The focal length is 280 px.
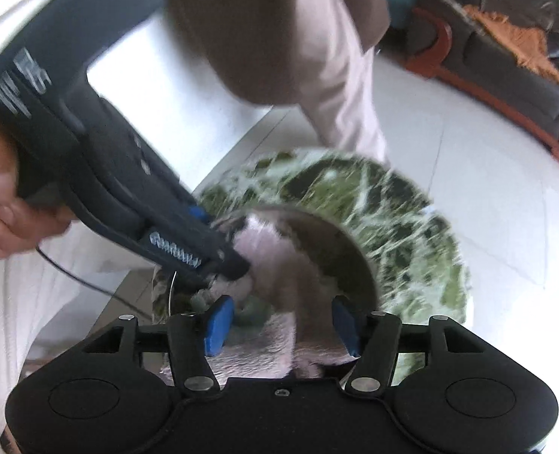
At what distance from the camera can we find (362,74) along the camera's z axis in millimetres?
512

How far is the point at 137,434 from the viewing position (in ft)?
0.12

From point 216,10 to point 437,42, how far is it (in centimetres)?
116.8

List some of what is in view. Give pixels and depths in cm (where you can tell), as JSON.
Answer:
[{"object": "bowl", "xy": [337, 245]}, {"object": "small table", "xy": [420, 230], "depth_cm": 24.2}, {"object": "cloth", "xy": [277, 275]}]

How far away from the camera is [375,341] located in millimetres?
76

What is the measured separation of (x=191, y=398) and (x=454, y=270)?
9.78 inches

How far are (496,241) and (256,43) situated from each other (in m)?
0.91

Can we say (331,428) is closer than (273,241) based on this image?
Yes

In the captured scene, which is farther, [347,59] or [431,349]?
[347,59]

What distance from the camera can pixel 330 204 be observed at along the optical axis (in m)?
0.26

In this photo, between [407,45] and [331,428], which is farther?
[407,45]

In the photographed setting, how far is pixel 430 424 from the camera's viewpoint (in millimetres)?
40

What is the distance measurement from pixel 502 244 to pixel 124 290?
1215 millimetres

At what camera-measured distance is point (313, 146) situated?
91.7 centimetres

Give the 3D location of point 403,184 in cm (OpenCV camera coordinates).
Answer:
(12.6, -4.4, 26.8)

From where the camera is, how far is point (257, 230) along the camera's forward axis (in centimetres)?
18.3

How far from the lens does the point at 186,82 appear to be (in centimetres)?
59.0

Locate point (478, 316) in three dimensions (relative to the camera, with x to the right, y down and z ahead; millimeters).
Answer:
(570, 252, 633)
